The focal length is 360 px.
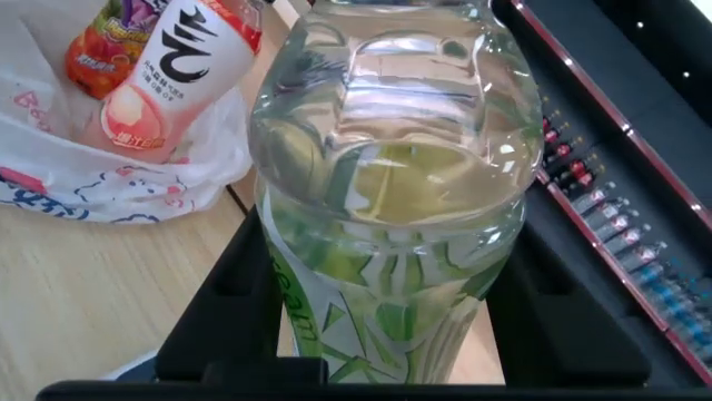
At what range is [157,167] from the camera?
30.0 centimetres

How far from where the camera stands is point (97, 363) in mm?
221

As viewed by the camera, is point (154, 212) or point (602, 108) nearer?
point (154, 212)

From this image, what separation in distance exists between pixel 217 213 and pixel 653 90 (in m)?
2.177

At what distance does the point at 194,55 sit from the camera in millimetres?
253

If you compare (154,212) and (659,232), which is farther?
(659,232)

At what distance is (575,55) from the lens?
73.71 inches

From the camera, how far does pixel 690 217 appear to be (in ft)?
5.602

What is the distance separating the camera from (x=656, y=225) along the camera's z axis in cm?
176.4

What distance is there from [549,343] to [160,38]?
0.938ft

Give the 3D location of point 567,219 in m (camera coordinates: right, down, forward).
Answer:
(1.043, 0.101, 1.819)

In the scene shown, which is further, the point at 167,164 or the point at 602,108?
the point at 602,108

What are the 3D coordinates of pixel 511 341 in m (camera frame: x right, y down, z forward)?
(0.037, 0.034, 0.089)

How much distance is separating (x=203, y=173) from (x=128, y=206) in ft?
0.241

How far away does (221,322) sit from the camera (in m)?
0.073

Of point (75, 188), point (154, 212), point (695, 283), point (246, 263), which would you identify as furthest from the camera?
point (695, 283)

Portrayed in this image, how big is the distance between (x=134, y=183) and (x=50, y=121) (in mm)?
86

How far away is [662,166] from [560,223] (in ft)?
1.645

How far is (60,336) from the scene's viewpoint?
0.216 metres

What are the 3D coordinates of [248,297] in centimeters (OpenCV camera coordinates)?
(-2.3, 2.1, 7.9)

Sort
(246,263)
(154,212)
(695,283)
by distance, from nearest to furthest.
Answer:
(246,263)
(154,212)
(695,283)

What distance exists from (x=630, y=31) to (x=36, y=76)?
2.324 metres

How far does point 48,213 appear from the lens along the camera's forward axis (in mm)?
245
